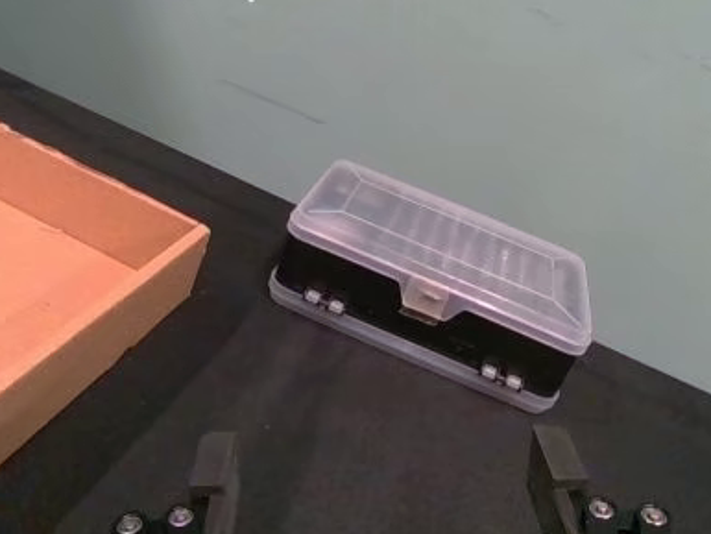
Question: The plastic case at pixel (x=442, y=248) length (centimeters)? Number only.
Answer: 15.2

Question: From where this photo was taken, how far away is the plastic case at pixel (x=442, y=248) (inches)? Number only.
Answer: 14.5

